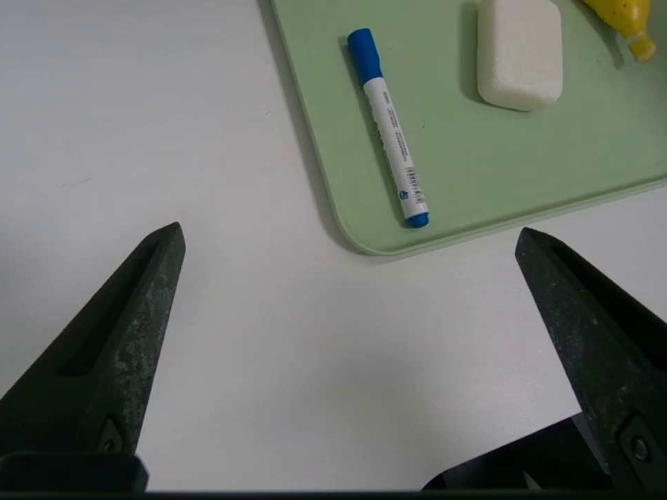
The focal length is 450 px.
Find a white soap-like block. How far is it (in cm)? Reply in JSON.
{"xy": [520, 23], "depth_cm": 33.0}
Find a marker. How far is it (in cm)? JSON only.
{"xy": [362, 47], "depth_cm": 31.1}
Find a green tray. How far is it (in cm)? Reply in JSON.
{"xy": [640, 127], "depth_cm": 37.3}
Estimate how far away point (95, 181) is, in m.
0.272
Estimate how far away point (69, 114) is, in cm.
27.6
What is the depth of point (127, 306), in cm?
9.0
